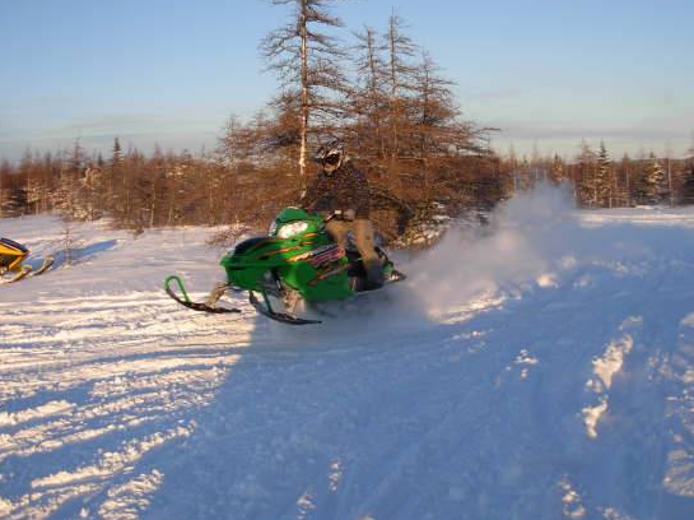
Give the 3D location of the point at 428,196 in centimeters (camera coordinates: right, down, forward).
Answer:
(212, -165, 1506)

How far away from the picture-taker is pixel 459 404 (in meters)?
4.24

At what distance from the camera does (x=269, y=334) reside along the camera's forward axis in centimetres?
668

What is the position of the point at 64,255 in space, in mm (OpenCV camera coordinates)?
(-9076, -148, 18701)

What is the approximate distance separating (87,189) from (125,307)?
45.0 m

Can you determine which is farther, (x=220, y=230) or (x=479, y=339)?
(x=220, y=230)

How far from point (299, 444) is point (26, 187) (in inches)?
2957

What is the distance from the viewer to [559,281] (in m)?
9.00

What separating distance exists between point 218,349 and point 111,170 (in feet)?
168

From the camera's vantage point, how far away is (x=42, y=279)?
477 inches

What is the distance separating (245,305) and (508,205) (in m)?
12.3

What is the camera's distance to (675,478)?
292 centimetres

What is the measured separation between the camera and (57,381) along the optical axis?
5.16 meters

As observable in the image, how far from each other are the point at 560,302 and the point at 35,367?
619 cm

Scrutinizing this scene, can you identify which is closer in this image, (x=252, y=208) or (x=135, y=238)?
(x=252, y=208)

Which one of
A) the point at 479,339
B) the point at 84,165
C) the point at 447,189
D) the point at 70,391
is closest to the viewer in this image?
the point at 70,391

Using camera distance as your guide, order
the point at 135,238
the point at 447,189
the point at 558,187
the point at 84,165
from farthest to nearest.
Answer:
the point at 84,165, the point at 135,238, the point at 558,187, the point at 447,189

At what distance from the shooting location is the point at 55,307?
28.6 ft

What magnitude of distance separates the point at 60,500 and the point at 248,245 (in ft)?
11.5

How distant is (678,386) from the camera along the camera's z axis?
13.6 feet

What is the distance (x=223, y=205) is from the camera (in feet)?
39.6

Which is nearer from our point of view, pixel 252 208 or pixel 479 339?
pixel 479 339

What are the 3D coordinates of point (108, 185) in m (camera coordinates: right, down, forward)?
(-20.24, -6.35, 49.39)
